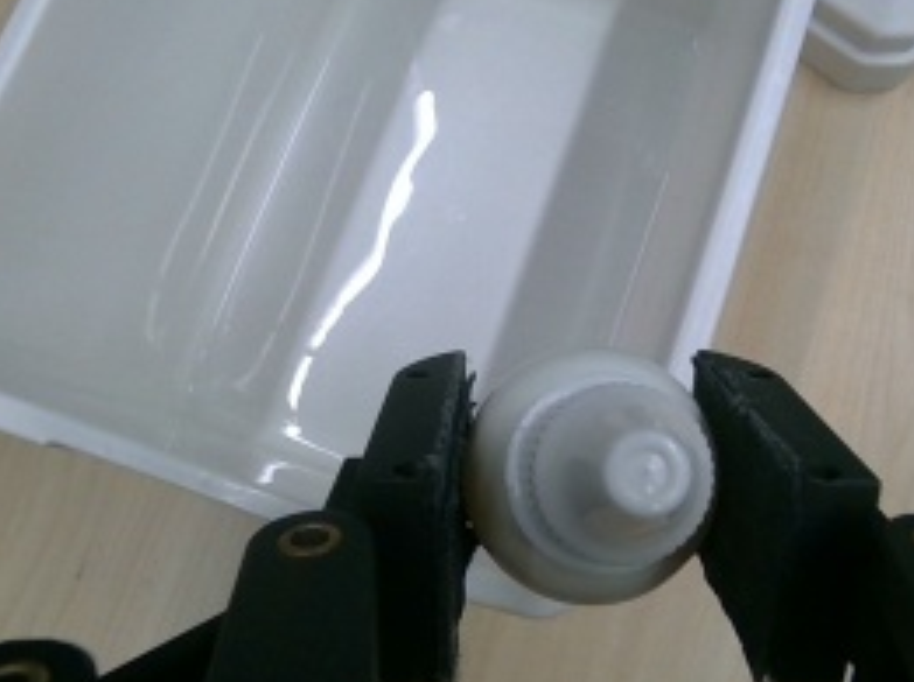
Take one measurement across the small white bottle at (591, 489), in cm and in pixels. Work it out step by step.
Actual size ≈ 2.8 cm
Edges: (591, 351), (591, 603)
Size in the image = 603 − 351 = 252 px
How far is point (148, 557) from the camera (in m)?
0.28
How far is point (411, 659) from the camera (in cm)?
7.7
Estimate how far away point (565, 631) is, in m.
0.27
